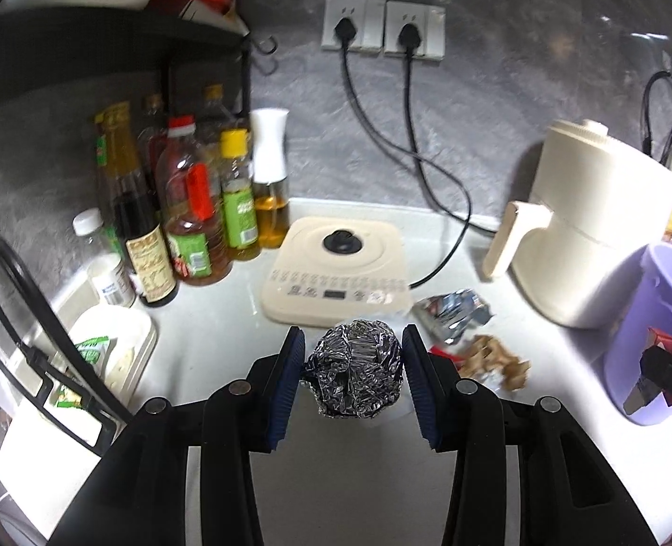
Q: The foil wrapper located at (x=451, y=312) — depth? In millimetres, please. Digits only.
A: 295
Q: Is the cream induction cooker located at (x=337, y=269) less than 200 millimeters from the camera?
A: nope
Q: Could you estimate how far the wall sockets located at (x=379, y=29) is from the camera? In millimetres, please. Digits only.
A: 296
Q: Estimate the camera's range to the cream air fryer located at (x=587, y=237). In millimetres, please. Digits only.
A: 239
Q: checking depth order, the spot at (x=268, y=461) or the spot at (x=152, y=202) nearer the camera?
A: spot at (x=268, y=461)
Q: What's the camera's distance to the spot at (x=284, y=458)? In millimetres, please. Digits only.
A: 196
